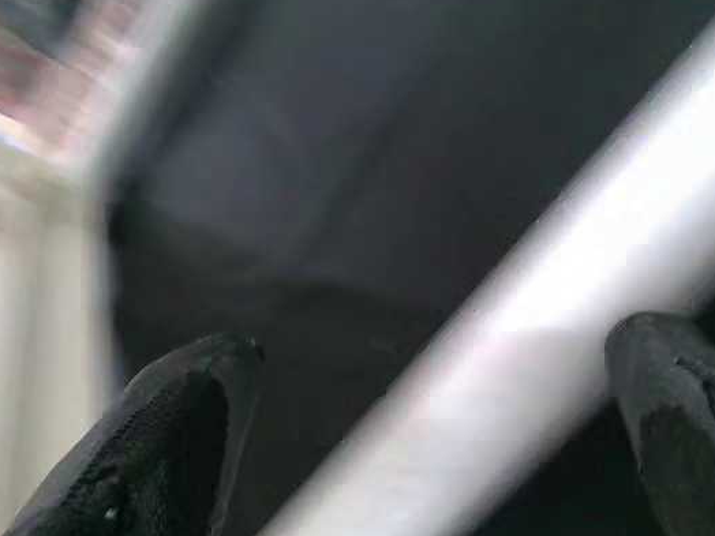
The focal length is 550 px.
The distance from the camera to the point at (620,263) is 9.4 cm.
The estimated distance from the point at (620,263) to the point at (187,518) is 7.9 cm.
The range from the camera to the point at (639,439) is 8.5 cm.
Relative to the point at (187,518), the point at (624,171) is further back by 2.6 cm.
